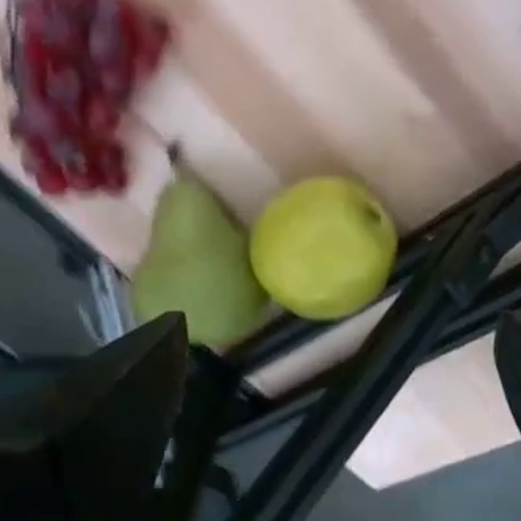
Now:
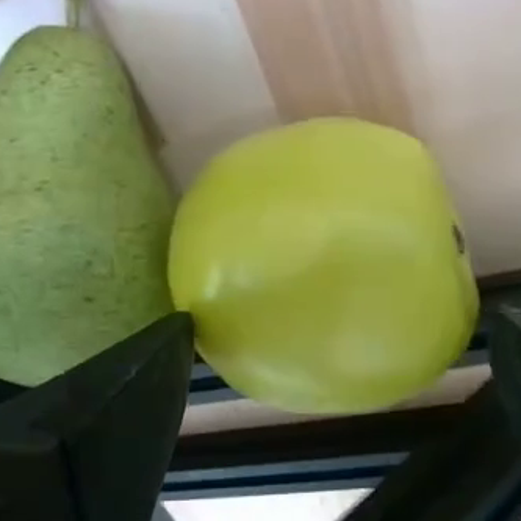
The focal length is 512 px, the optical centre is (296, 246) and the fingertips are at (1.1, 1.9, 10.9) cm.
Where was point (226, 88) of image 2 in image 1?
[254, 180]
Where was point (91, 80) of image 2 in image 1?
[198, 201]
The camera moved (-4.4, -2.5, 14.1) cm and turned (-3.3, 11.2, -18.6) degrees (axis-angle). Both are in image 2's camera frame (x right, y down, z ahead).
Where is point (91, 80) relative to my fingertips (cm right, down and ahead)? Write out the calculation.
Match in image 1: (198, 201)
Lens distortion: small
Without the rotation = (198, 201) rotated by (3.3, -11.2, 18.6) degrees = (116, 120)
Parallax in y = 120 - 80 = 40 px
Pixels from centre = 120 - 246 = -126 px
Depth = (focal length × move down - pixels from centre × move ahead) / parallax = (512 × (-2.5) - (-126) × 14.1) / 40 = (-1280 - (-1776.6)) / 40 = 496.6 / 40 = 12.4 cm
Right of the camera = (x - centre x) × depth / focal length = (91 - 296) × 12.4 / 512 = -5.0 cm
Down from the camera = (y - centre y) × depth / focal length = (80 - 246) × 12.4 / 512 = -4.0 cm
Offset = (right, down, depth) - fingertips = (-5.0, -4.0, 12.4) - (1.1, 1.9, 10.9) = (-6.1, -5.9, 1.5) cm
Between the fingers? no
